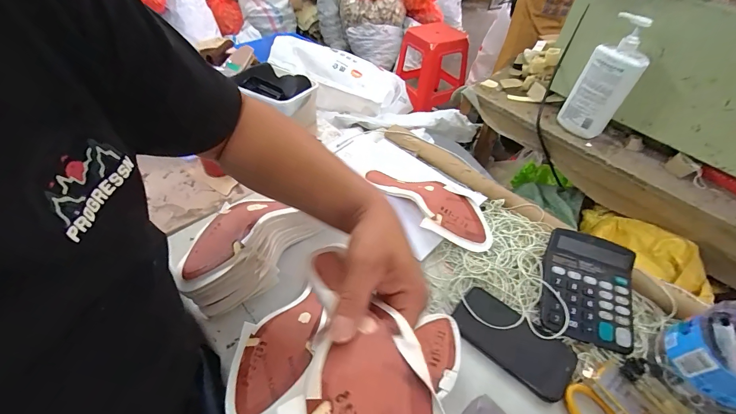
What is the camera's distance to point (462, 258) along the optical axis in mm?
513

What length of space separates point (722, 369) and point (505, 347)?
9.86 inches

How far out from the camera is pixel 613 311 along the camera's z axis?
0.438m

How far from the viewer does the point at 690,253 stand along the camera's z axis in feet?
2.388

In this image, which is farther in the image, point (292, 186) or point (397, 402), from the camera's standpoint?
point (292, 186)

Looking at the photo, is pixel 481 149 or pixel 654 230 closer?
pixel 654 230

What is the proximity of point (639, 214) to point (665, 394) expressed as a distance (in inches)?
23.94

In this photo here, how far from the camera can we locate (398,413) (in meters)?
0.209

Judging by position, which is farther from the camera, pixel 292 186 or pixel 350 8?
pixel 350 8

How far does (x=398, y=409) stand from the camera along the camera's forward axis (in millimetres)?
210

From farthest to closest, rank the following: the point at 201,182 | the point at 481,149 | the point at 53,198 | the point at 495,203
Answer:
the point at 481,149
the point at 201,182
the point at 495,203
the point at 53,198

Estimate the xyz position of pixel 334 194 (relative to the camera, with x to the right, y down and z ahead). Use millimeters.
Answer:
(-35, -13, 347)

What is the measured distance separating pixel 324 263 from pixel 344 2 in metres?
2.719

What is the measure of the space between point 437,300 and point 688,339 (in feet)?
0.900

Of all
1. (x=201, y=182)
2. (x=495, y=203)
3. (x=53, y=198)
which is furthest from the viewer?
(x=201, y=182)

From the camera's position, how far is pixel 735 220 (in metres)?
0.697

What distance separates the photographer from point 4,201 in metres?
0.202

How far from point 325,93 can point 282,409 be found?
0.963 metres

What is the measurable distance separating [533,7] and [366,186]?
1.585 metres

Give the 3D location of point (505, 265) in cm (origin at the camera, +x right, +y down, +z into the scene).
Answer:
(20.5, 8.8, 49.6)

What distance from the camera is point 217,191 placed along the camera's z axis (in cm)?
64.4

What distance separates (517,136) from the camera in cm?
96.5

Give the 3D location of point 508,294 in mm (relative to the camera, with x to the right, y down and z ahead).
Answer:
(199, 124, 472)
